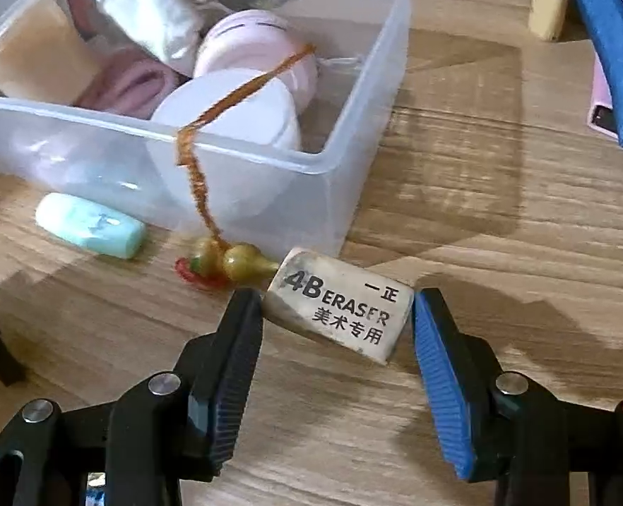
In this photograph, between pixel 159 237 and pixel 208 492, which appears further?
pixel 159 237

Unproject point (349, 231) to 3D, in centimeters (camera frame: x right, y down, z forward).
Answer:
(1.7, -1.0, 19.2)

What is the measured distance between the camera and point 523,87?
0.234 metres

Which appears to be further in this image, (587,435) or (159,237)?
(159,237)

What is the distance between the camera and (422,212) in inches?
7.62

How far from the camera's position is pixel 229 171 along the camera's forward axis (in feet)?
0.447

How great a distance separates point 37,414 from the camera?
6.9cm

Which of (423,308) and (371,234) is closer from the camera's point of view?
(423,308)

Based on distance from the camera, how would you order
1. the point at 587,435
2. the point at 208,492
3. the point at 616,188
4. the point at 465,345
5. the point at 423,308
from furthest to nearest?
the point at 616,188 > the point at 208,492 > the point at 423,308 > the point at 465,345 > the point at 587,435

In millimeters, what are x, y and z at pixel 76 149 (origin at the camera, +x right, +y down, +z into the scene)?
(-104, -42, 169)

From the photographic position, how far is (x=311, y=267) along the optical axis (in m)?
0.127

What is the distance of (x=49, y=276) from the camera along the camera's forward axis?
7.67 inches

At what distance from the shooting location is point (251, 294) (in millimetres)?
117

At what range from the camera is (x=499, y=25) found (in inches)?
10.85

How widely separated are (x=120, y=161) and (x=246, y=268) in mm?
67

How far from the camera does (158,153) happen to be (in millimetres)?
144

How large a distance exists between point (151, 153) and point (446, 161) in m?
0.141

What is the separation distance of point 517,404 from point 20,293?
223 millimetres

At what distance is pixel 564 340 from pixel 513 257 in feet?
0.142

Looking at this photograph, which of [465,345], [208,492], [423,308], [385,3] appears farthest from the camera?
[385,3]

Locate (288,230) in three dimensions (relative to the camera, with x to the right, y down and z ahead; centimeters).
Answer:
(-0.8, -0.8, 16.0)

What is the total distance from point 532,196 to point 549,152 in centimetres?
3.6

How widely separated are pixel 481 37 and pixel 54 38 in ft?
0.919
